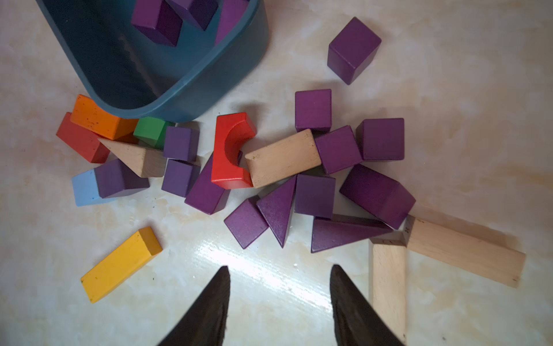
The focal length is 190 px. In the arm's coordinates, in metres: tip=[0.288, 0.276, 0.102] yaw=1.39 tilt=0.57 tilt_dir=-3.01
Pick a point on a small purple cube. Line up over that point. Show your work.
Small purple cube: at (337, 144)
Spot straight below the gripper: (297, 232)
Error right in the picture ≈ 0.034 m
Error up in the picture ≈ 0.072 m
Picture right, in the arm's axes = (cos(yaw), sin(yaw)) = (cos(1.39), sin(1.39)) = (0.180, 0.984)
Picture up, in the arm's axes = (-sin(yaw), cos(yaw)) = (-0.984, 0.180)
Move = error right · picture right + error up · picture up = 0.034 · (0.180, 0.984) + 0.072 · (-0.984, 0.180) = (-0.065, 0.046) m
Target = tip + move = (0.288, 0.276) + (-0.065, 0.046) = (0.223, 0.322) m
Length of the move = √((-0.065)² + 0.046²) = 0.080 m
Lined up before the move (within 0.02 m)? 0.080 ≥ 0.02, so no
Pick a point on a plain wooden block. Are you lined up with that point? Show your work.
Plain wooden block: at (290, 156)
Spot straight below the gripper: (297, 232)
Error right in the picture ≈ -0.002 m
Error up in the picture ≈ 0.064 m
Picture right, in the arm's axes = (cos(yaw), sin(yaw)) = (cos(1.39), sin(1.39)) = (0.180, 0.984)
Picture up, in the arm's axes = (-sin(yaw), cos(yaw)) = (-0.984, 0.180)
Move = error right · picture right + error up · picture up = -0.002 · (0.180, 0.984) + 0.064 · (-0.984, 0.180) = (-0.063, 0.010) m
Target = tip + move = (0.288, 0.276) + (-0.063, 0.010) = (0.225, 0.286) m
Length of the move = √((-0.063)² + 0.010²) = 0.064 m
Lined up (within 0.02 m)? 0.064 ≥ 0.02, so no
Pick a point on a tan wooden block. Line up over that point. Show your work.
Tan wooden block: at (145, 160)
Spot straight below the gripper: (297, 232)
Error right in the picture ≈ -0.144 m
Error up in the picture ≈ 0.062 m
Picture right, in the arm's axes = (cos(yaw), sin(yaw)) = (cos(1.39), sin(1.39)) = (0.180, 0.984)
Picture up, in the arm's axes = (-sin(yaw), cos(yaw)) = (-0.984, 0.180)
Move = error right · picture right + error up · picture up = -0.144 · (0.180, 0.984) + 0.062 · (-0.984, 0.180) = (-0.087, -0.131) m
Target = tip + move = (0.288, 0.276) + (-0.087, -0.131) = (0.201, 0.145) m
Length of the move = √((-0.087)² + (-0.131)²) = 0.157 m
Lined up before the move (within 0.02 m)? 0.157 ≥ 0.02, so no
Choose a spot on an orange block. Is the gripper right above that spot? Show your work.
Orange block: at (89, 116)
Spot straight below the gripper: (297, 232)
Error right in the picture ≈ -0.210 m
Error up in the picture ≈ 0.105 m
Picture right, in the arm's axes = (cos(yaw), sin(yaw)) = (cos(1.39), sin(1.39)) = (0.180, 0.984)
Picture up, in the arm's axes = (-sin(yaw), cos(yaw)) = (-0.984, 0.180)
Move = error right · picture right + error up · picture up = -0.210 · (0.180, 0.984) + 0.105 · (-0.984, 0.180) = (-0.141, -0.188) m
Target = tip + move = (0.288, 0.276) + (-0.141, -0.188) = (0.147, 0.088) m
Length of the move = √((-0.141)² + (-0.188)²) = 0.235 m
Lined up (within 0.02 m)? 0.235 ≥ 0.02, so no
